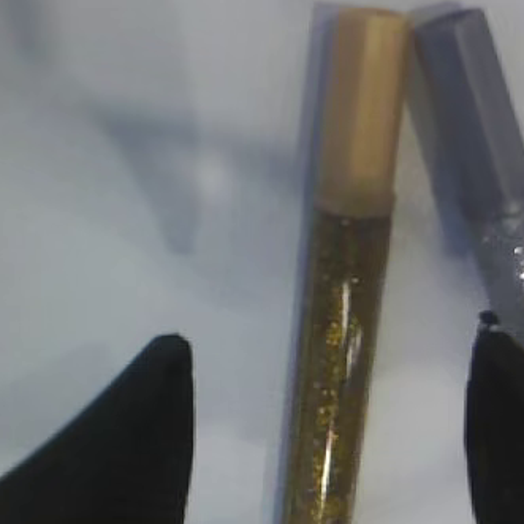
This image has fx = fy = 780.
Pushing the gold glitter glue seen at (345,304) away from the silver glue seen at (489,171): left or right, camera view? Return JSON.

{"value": "left"}

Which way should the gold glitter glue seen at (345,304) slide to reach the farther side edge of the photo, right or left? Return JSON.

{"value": "left"}

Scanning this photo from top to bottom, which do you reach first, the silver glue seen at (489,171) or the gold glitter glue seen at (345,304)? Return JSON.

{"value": "the silver glue"}

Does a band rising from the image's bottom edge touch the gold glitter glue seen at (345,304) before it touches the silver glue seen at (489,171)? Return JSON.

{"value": "yes"}

